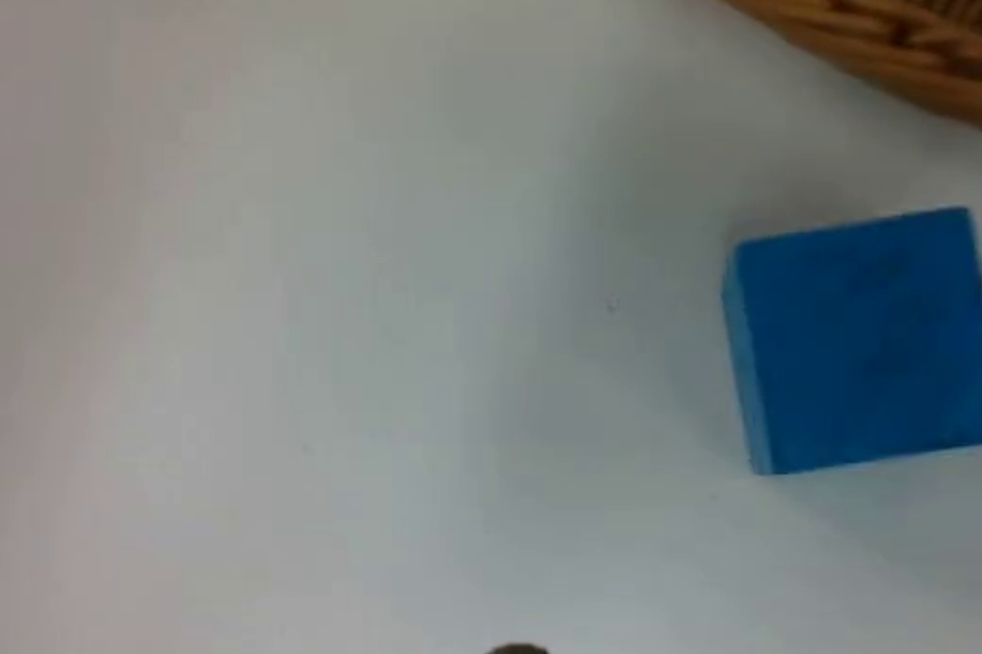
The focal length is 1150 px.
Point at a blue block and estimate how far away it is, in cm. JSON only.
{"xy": [862, 331], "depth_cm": 23.7}
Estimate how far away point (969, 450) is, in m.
0.282
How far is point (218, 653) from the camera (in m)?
0.284
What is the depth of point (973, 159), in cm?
28.7
